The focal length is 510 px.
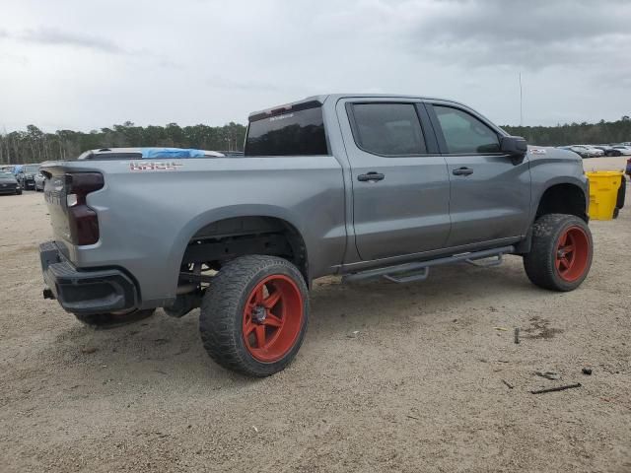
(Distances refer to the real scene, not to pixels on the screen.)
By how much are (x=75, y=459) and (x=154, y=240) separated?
119 cm

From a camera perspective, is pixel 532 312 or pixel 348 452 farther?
pixel 532 312

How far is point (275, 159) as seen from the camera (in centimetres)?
347

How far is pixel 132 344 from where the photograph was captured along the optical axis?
4121mm

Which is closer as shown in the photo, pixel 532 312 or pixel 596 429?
pixel 596 429

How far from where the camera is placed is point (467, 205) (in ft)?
14.6

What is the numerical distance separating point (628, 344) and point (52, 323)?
185 inches

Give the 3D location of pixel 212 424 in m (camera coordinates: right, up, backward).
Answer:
(-0.57, -1.03, -2.81)

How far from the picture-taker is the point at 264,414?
290cm

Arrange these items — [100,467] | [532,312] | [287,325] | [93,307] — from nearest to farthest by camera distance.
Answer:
1. [100,467]
2. [93,307]
3. [287,325]
4. [532,312]

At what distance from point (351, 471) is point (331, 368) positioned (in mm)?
1167

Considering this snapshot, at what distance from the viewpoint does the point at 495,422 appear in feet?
8.87

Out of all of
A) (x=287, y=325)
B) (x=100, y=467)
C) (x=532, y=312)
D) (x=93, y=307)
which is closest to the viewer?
(x=100, y=467)

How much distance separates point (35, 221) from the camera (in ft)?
42.3

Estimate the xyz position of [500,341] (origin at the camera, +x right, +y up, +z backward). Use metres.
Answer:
(1.39, -0.79, -3.84)

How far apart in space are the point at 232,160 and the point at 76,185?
93 centimetres

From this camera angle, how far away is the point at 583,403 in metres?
2.86

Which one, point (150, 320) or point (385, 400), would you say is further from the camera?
point (150, 320)

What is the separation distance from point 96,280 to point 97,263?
0.10 meters

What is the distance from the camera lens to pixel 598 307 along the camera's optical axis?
452 cm

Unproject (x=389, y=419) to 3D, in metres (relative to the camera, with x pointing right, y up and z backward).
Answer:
(0.40, -0.99, -2.78)

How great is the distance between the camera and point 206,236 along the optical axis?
3350 millimetres

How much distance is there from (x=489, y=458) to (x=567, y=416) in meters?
0.64
